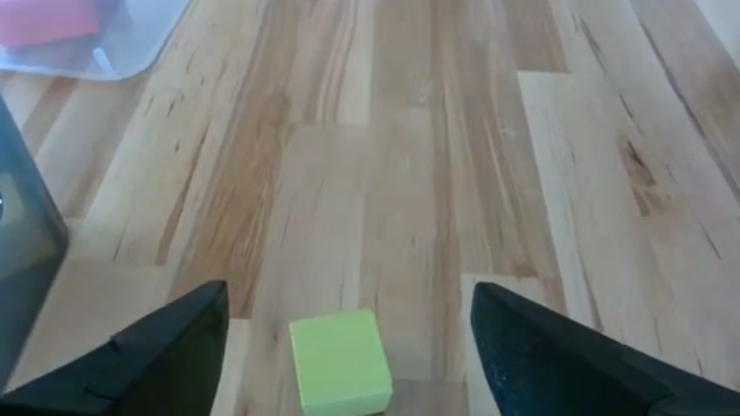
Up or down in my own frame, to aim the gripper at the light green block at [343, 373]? Shift down.
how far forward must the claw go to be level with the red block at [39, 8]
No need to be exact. 0.21 meters ahead.
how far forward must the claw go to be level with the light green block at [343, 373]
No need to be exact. 0.04 meters ahead.
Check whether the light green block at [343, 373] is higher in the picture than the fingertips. No.
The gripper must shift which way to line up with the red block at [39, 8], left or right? Left, no doubt.
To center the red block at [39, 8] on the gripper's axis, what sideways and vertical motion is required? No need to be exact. It's 0.17 meters to the left and 0.08 meters up.
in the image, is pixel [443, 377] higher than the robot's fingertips No.
